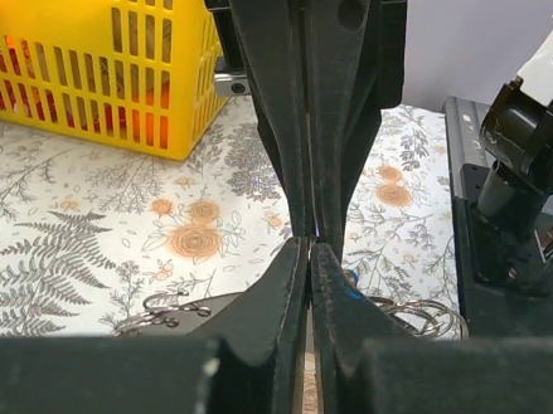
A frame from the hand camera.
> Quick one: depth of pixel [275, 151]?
Around 19.2 cm.
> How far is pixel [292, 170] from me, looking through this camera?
15.1 cm.
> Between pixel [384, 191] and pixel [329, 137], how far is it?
39.7 cm or so.
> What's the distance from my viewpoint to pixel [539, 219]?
51.2 cm from the camera.
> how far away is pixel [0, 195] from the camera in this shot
I'd say 45.8 cm.
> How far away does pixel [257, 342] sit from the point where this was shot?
Its depth is about 7.5 cm.
